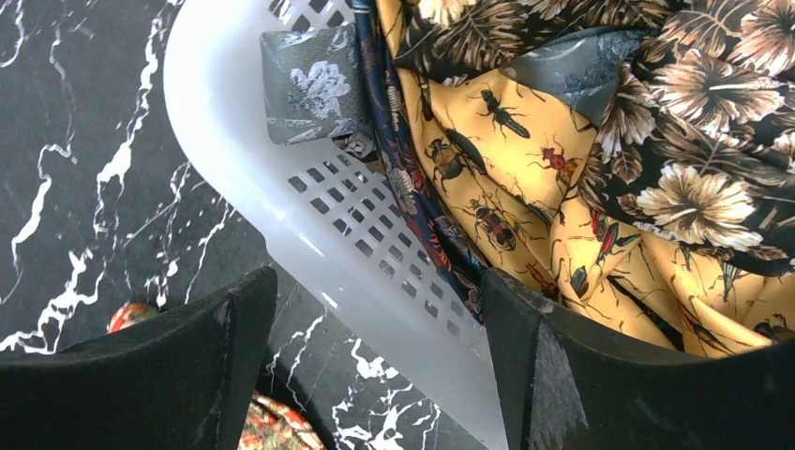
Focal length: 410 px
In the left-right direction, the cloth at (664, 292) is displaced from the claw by 95 mm right.
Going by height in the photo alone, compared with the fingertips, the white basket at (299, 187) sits higher.
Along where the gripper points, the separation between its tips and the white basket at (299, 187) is 14 mm.
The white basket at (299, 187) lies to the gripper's left.
